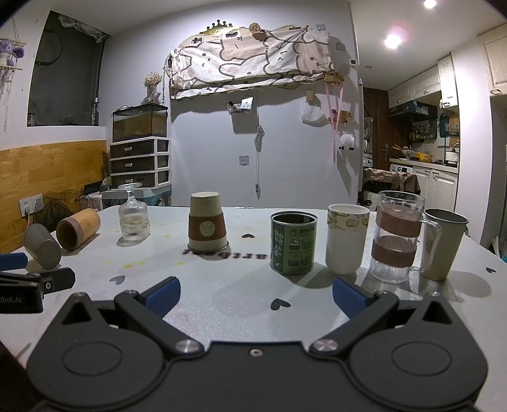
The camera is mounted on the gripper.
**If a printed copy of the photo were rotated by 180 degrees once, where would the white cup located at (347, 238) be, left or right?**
Left

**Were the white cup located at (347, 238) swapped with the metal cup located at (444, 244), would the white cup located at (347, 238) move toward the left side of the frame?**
No

